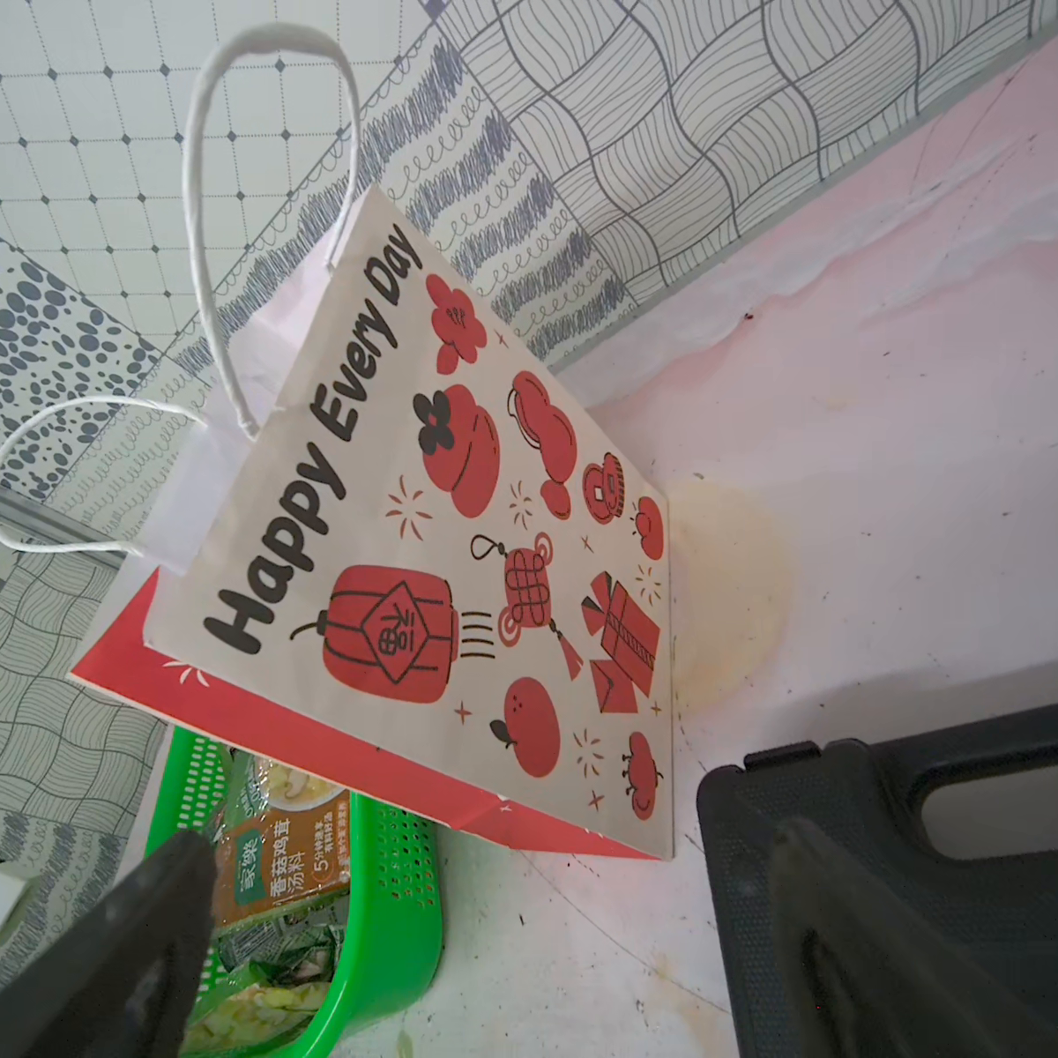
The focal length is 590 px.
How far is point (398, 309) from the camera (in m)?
0.245
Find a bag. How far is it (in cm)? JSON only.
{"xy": [422, 549], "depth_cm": 22.9}
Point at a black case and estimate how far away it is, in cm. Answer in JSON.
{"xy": [1017, 915], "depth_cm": 16.9}
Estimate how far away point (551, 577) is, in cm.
28.8
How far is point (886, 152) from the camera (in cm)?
42.3
